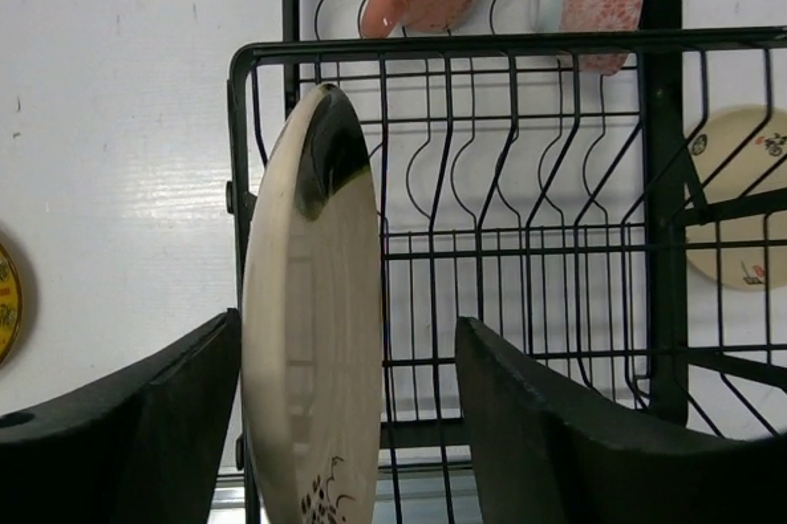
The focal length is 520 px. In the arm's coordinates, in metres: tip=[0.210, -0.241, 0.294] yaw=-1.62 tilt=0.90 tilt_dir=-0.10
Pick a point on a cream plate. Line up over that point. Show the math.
Cream plate: at (312, 285)
Going straight down, the gripper lands at: (346, 318)
Gap right in the image ≈ -0.010 m
Gap up in the image ≈ 0.012 m
Image right, in the arm's axes = (cos(yaw), sin(yaw)) = (cos(-1.62), sin(-1.62)) = (-0.049, -0.999)
Image up, in the arm's axes = (-sin(yaw), cos(yaw)) = (0.999, -0.049)
Move = gap right × image right + gap up × image up = -0.010 × (-0.049, -0.999) + 0.012 × (0.999, -0.049) = (0.012, 0.009) m
Target = tip + move = (0.210, -0.241) + (0.012, 0.009) = (0.222, -0.232) m
Distance to move = √(0.012² + 0.009²) = 0.015 m
Already lined up (within 0.02 m)? 0.015 < 0.02, so yes
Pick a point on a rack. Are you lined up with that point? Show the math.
Rack: at (539, 186)
Going straight down, the gripper lands at: (346, 318)
Gap right in the image ≈ 0.159 m
Gap up in the image ≈ 0.088 m
Image right, in the arm's axes = (cos(yaw), sin(yaw)) = (cos(-1.62), sin(-1.62)) = (-0.049, -0.999)
Image up, in the arm's axes = (-sin(yaw), cos(yaw)) = (0.999, -0.049)
Move = gap right × image right + gap up × image up = 0.159 × (-0.049, -0.999) + 0.088 × (0.999, -0.049) = (0.080, -0.163) m
Target = tip + move = (0.210, -0.241) + (0.080, -0.163) = (0.290, -0.404) m
Distance to move = √(0.080² + (-0.163)²) = 0.182 m
Lined up (within 0.02 m)? 0.182 ≥ 0.02, so no
